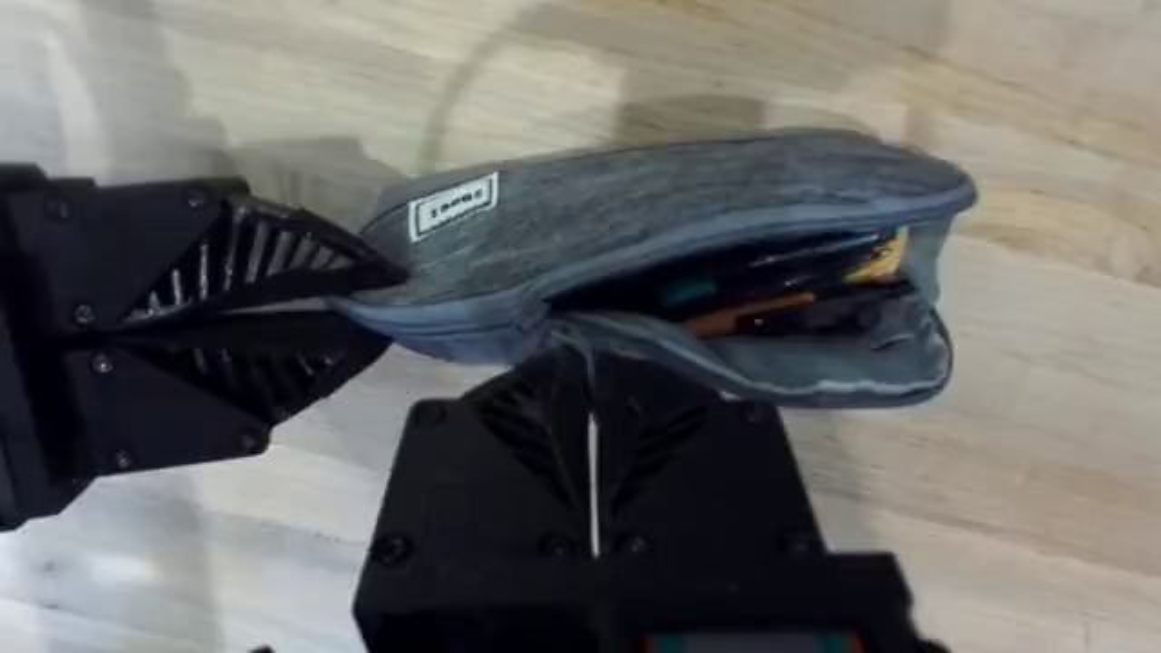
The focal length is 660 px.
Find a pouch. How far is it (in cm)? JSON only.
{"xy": [510, 234], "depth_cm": 23.0}
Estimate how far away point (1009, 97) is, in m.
0.270
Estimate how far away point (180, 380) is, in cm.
19.9
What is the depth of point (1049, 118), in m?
0.271
